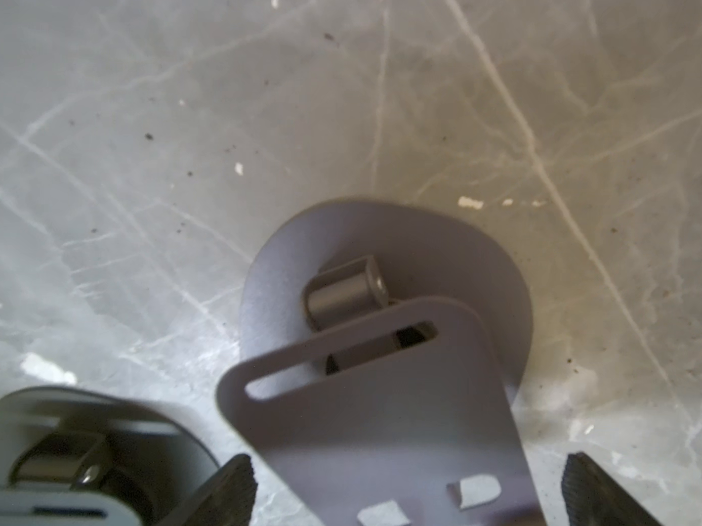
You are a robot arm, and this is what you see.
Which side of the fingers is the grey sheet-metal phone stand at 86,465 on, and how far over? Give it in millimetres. left 94mm
